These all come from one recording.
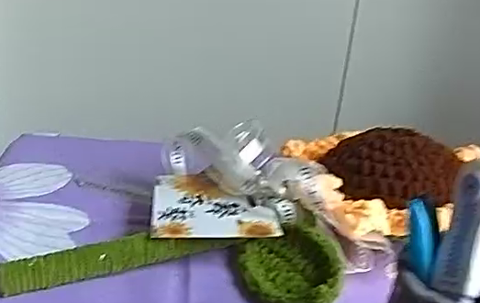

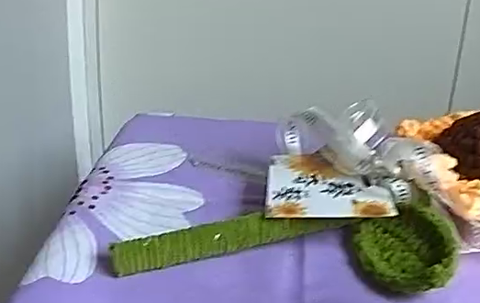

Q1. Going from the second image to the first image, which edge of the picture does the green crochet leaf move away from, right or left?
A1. right

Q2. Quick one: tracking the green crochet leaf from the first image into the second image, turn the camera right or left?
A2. right

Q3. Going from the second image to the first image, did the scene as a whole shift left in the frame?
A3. yes

